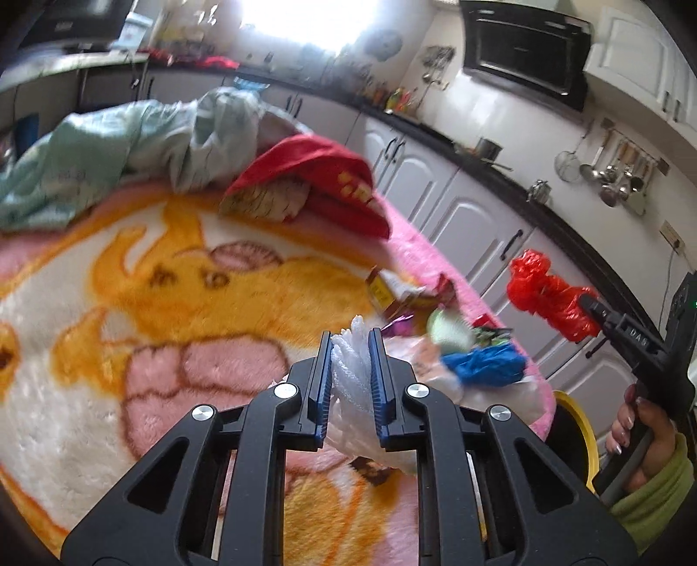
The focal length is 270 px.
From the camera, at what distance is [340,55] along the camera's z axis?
150.0 centimetres

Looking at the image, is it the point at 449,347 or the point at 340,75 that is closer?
the point at 449,347

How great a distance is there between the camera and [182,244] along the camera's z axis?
10.02 inches

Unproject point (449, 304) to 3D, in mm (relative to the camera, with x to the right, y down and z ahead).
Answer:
(130, 35, 328)

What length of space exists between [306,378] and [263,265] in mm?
223

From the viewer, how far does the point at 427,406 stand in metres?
0.066

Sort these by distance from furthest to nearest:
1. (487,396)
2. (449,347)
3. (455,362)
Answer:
(449,347), (455,362), (487,396)

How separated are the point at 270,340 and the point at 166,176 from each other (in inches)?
12.46

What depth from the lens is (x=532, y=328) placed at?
73.4cm

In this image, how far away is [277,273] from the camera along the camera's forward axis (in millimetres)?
287

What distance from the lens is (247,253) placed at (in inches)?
11.43

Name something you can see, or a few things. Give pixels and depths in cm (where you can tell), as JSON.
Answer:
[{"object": "green sleeve", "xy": [654, 501]}, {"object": "whitish plastic bag", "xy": [436, 375], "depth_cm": 19.8}, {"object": "crumpled blue bag", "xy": [484, 364], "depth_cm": 19.9}, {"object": "pale green net", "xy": [449, 333]}, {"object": "crumpled pale green cloth", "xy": [100, 161]}, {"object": "blanket", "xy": [131, 279], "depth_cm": 19.2}]

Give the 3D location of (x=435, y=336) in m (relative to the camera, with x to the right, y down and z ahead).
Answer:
(0.091, 0.062, 0.267)

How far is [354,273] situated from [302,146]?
0.658 ft

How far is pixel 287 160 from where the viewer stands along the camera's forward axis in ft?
1.113

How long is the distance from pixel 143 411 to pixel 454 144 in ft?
4.319

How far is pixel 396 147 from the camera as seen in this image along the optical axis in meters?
1.232

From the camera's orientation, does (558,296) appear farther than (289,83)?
No
